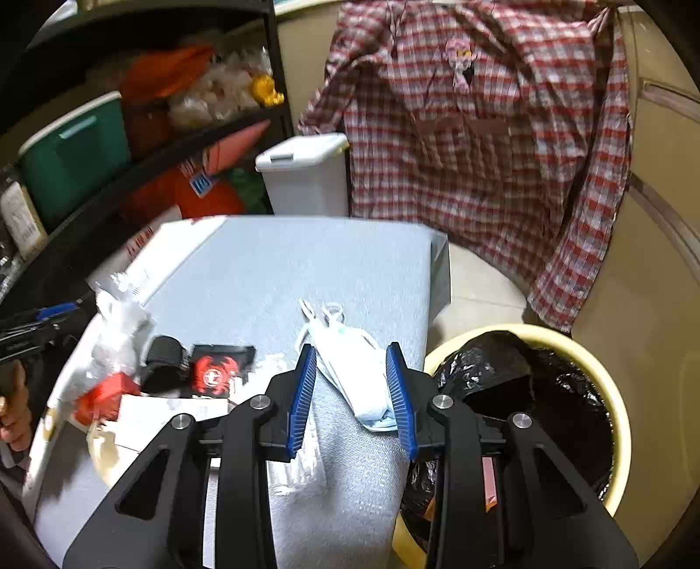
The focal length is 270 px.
Operator: Check which of the spot at [308, 135] and the black liner seen at [525, 385] is farther from the camera. Tell me briefly.
Robot: Probably the spot at [308, 135].
Operator: Estimate how far from the lens the light blue face mask seen at [354, 372] is. No need to be exact. Tell me briefly.
Robot: Maybe 18cm.
Operator: So how far away from us is the spot at [234, 159] in this picture? No need to be exact. Answer in a sentence.
Robot: The spot at [234, 159] sits about 63cm away.
Operator: Give me the depth of the spot at [279, 164]. No need to be exact. Answer in a sentence.
Robot: I'd say 58cm.
